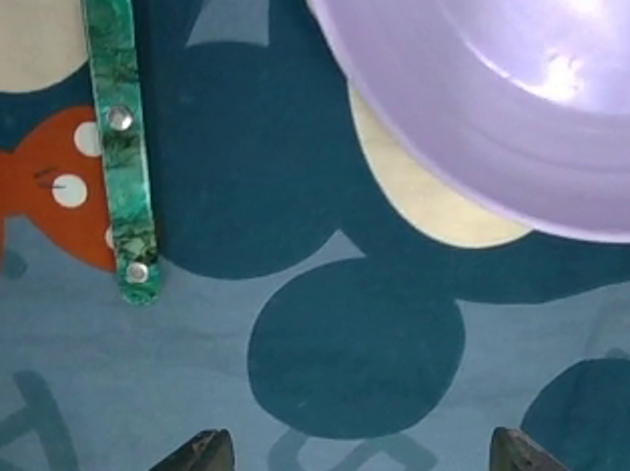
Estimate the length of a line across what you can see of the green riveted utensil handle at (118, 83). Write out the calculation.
Actual size ≈ 1.2 cm
Opposite edges: (91, 86), (139, 82)
Size in pixels = sqrt((139 - 91)^2 + (86 - 82)^2) = 48 px
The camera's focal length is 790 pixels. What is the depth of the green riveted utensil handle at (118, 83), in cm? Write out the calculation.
Depth = focal length * actual size / size in pixels = 790 * 1.2 / 48 = 19.8 cm
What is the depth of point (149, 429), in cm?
26.6
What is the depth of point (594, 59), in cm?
21.7
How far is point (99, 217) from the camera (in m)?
0.225
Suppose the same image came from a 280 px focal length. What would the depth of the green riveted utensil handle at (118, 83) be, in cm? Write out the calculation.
Depth = focal length * actual size / size in pixels = 280 * 1.2 / 48 = 7.0 cm
